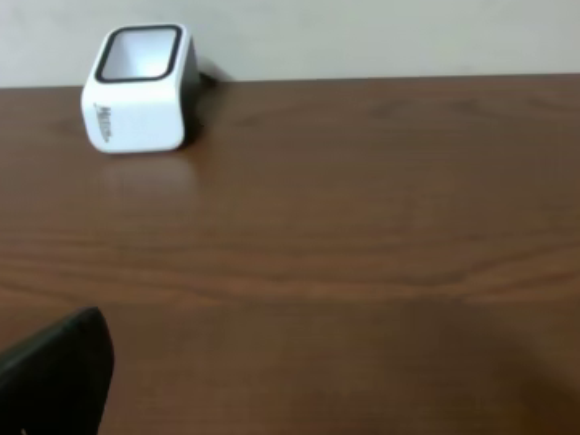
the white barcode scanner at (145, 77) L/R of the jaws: left
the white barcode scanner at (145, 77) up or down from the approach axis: down
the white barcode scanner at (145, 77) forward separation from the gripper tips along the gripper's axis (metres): 0.380
